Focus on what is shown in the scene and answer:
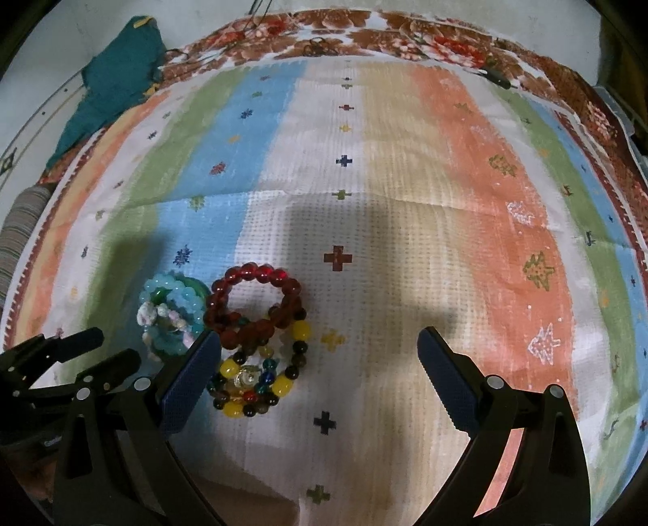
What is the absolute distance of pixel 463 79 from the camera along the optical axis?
334 mm

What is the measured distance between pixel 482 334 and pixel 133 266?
1.048ft

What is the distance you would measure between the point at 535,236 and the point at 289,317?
0.24 m

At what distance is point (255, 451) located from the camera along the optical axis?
0.13m

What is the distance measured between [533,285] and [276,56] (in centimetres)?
63.1

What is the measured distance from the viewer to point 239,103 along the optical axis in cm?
31.5

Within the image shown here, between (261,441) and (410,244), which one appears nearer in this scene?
(261,441)

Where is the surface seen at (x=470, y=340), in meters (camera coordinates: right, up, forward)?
(0.106, -0.055, 0.151)

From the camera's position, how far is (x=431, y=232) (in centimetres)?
18.6

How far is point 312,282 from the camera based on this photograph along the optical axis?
17.7cm

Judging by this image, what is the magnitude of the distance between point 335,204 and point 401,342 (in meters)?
0.12

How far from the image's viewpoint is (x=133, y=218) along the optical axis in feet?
0.75

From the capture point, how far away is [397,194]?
20.6 cm

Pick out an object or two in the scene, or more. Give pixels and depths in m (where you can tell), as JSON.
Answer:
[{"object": "striped cushion", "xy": [20, 226]}, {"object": "striped cloth", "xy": [405, 182], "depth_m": 0.212}, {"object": "teal cloth", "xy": [118, 81]}, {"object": "red bracelet", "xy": [254, 299]}]

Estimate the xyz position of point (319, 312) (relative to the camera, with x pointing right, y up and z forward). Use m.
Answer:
(-0.003, -0.033, 0.168)

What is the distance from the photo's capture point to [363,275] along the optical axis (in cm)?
17.4

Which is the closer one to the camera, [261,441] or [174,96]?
[261,441]

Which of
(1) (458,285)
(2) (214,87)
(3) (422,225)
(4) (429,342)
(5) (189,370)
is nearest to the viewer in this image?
(5) (189,370)
